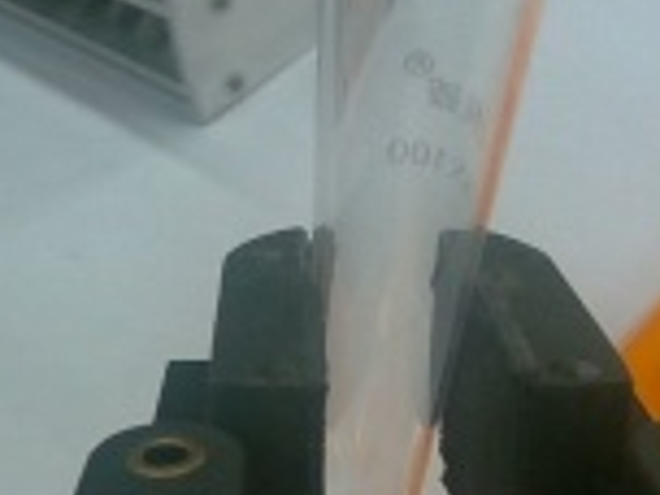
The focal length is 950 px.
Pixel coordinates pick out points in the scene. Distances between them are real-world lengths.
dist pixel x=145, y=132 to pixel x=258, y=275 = 0.24 m
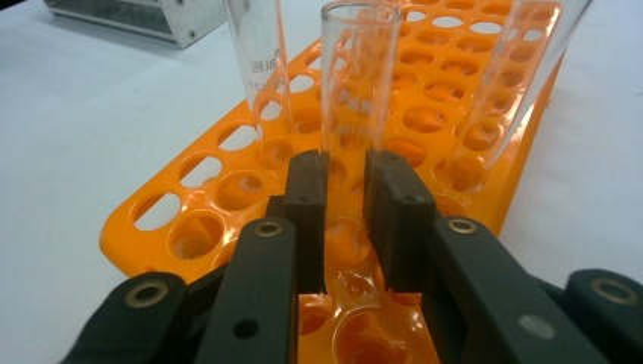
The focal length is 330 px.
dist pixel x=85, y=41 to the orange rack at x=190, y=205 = 0.35 m
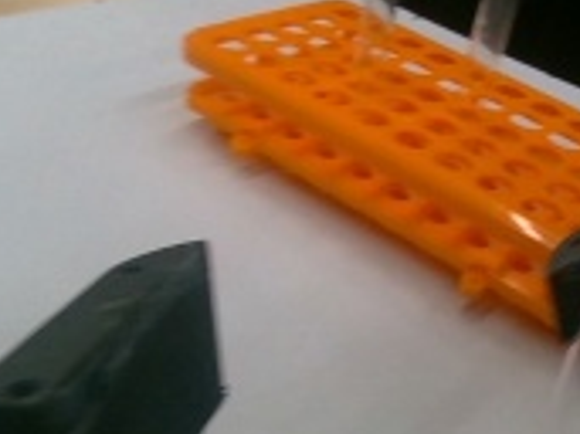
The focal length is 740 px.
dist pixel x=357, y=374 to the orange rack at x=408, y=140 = 0.11 m
